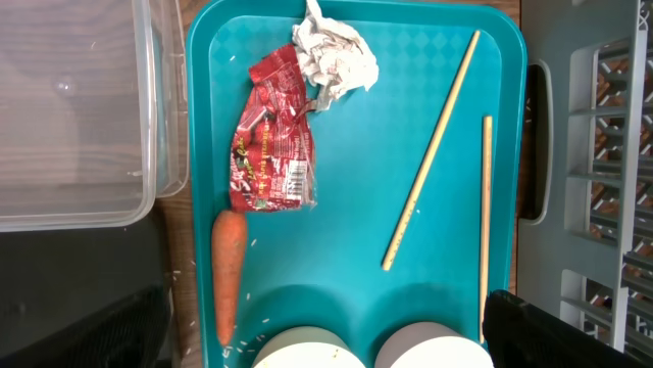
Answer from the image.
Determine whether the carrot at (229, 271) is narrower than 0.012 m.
no
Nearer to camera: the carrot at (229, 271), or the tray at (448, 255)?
the carrot
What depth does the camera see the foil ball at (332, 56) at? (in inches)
9.8 in
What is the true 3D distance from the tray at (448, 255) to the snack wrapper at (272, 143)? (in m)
0.209 m
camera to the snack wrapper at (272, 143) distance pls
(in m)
0.278 m
